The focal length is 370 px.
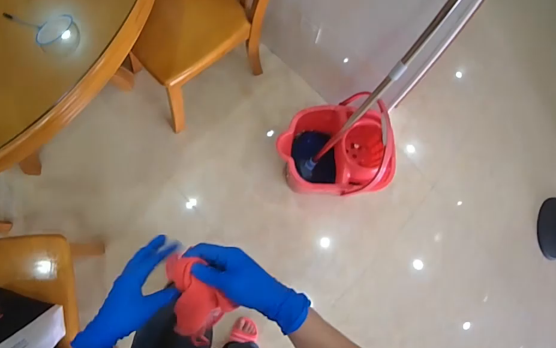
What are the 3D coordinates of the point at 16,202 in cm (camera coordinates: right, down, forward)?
(-111.5, 15.4, 131.1)

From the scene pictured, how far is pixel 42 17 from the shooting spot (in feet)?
2.287

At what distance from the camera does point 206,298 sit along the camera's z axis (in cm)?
43.4

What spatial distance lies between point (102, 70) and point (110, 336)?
23.42 inches

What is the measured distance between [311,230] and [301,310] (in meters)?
1.092

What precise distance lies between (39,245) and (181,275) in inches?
28.28

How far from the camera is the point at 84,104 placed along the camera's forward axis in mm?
731

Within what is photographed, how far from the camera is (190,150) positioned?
56.55 inches

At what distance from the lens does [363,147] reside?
1.358 m

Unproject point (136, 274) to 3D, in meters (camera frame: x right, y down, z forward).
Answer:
(-0.182, 0.139, 0.459)

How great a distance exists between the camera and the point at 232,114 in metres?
1.532

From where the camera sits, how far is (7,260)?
85.2 cm

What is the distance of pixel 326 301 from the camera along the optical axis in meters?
1.454

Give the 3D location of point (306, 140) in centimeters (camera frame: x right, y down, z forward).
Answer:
(10.6, -11.9, 135.5)

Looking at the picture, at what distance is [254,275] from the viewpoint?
0.438 meters
